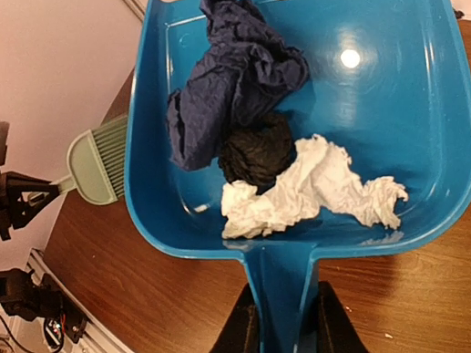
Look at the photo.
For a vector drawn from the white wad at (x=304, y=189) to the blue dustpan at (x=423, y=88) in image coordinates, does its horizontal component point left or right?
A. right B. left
A
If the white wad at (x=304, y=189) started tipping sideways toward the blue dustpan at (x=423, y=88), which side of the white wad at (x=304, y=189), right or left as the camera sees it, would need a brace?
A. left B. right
B
